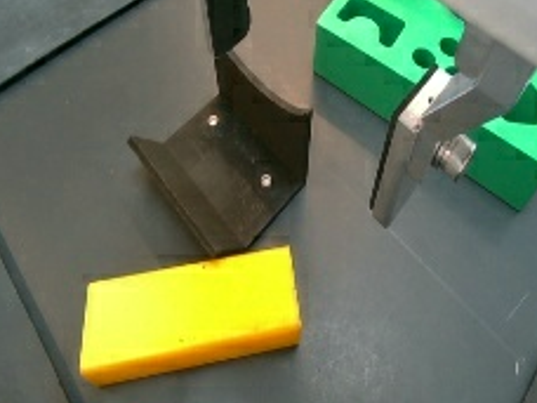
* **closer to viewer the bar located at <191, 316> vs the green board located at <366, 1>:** bar
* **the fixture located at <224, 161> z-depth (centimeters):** 34.6
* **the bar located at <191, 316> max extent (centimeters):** 15.0
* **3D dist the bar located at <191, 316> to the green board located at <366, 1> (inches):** 11.5
